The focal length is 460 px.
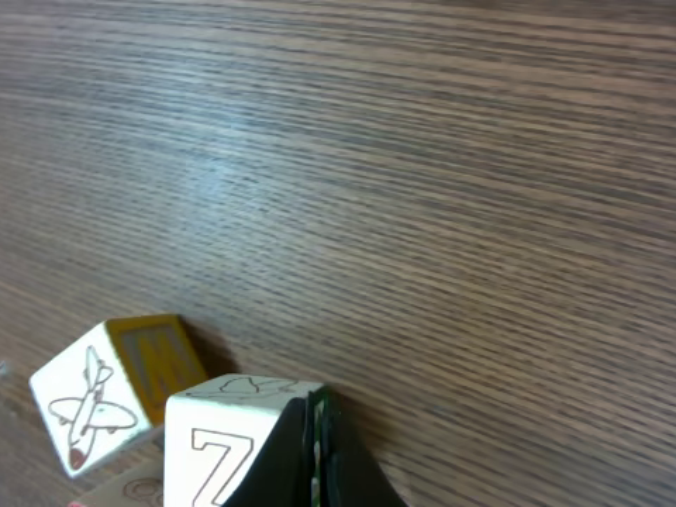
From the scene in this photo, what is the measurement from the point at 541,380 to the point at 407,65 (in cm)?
8.4

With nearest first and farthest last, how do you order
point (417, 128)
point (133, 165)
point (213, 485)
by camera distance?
point (213, 485)
point (417, 128)
point (133, 165)

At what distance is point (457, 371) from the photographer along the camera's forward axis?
11.3 centimetres

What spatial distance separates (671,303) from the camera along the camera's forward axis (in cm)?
10.0

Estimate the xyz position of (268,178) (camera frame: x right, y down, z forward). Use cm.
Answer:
(-2.0, -2.2, 13.0)

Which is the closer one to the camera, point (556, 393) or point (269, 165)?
point (556, 393)

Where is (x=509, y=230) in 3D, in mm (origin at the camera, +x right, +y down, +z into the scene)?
(41, -6, 111)

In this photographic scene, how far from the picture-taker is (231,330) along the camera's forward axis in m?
0.13

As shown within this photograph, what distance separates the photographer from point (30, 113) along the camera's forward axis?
0.16 meters

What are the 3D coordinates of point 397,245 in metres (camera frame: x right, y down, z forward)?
(0.015, -0.002, 0.118)

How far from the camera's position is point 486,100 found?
4.45 inches

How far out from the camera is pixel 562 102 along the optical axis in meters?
0.11

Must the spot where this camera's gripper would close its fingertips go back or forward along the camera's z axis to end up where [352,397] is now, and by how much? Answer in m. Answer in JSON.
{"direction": "forward", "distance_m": 0.026}

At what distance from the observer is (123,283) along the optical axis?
14.5 centimetres

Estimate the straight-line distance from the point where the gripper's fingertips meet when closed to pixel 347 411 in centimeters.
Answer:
2.8

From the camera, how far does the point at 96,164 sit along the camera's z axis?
15.0 cm

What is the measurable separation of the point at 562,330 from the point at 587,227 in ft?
0.08

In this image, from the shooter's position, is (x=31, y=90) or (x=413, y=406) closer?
(x=413, y=406)

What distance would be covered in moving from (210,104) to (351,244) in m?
0.06

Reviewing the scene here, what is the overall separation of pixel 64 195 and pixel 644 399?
178 millimetres

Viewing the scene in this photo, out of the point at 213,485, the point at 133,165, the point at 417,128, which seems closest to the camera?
the point at 213,485

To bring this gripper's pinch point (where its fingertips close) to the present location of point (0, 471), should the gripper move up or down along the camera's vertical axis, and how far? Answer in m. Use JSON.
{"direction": "down", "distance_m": 0.044}

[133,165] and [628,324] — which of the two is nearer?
[628,324]

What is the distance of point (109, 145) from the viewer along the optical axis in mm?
149

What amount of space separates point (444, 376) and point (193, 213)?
0.09 m

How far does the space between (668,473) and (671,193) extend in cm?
6.0

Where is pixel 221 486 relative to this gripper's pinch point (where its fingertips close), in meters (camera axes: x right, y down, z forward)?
(-0.021, 0.016, 0.003)
